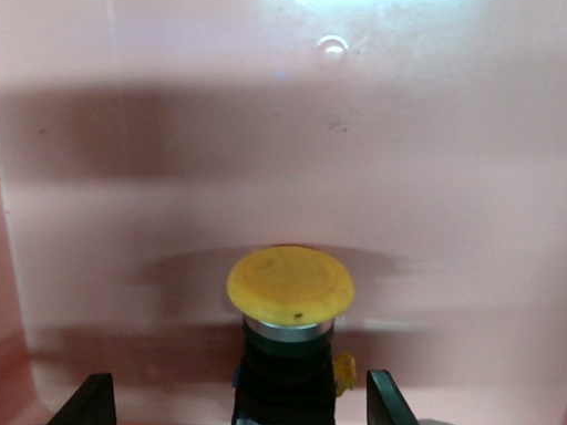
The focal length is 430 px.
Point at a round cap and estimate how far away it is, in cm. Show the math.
Location: (287, 283)
Endpoints: (227, 286), (352, 286)
Apparent size = 352 - 227 = 125 px
True size ≈ 3.7 cm
Depth = focal length × true size / apparent size = 430 × 3.7 / 125 = 12.7 cm
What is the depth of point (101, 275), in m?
0.16
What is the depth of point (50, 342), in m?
0.17
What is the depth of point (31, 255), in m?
0.16
